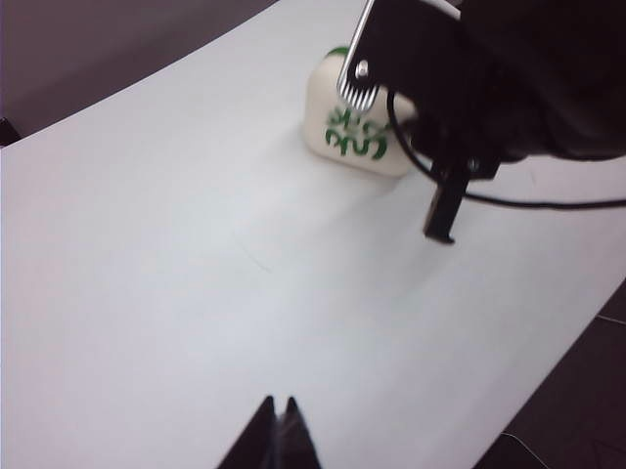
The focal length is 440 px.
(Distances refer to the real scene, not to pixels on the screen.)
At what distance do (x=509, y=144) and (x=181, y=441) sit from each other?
0.883 feet

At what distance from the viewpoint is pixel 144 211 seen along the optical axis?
36.8 cm

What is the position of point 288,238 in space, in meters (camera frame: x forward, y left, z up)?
(0.365, 0.027, -0.003)

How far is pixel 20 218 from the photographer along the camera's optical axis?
1.172 feet

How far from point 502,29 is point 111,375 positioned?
0.31m

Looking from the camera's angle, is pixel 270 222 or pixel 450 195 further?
pixel 270 222

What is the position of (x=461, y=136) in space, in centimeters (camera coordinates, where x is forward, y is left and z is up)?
(24.5, -7.7, 5.5)

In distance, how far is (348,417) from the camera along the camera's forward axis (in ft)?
1.00

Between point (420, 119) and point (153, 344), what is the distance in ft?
0.78

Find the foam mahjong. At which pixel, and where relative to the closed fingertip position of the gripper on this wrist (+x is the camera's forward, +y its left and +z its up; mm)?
[338,122], offset (253, -23, 127)

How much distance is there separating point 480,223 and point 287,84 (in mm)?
230

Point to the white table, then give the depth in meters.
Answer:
[148,293], 0.336 meters

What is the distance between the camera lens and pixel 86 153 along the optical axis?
38.9 centimetres

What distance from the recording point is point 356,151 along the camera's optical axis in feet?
1.20

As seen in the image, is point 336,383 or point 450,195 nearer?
point 450,195

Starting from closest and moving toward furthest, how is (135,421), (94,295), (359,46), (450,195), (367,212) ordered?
1. (359,46)
2. (450,195)
3. (135,421)
4. (94,295)
5. (367,212)

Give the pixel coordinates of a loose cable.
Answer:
(548, 205)

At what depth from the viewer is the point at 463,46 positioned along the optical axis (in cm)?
21.6

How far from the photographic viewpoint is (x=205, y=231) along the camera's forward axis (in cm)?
36.3

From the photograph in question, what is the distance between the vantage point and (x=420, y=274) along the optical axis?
0.36 m
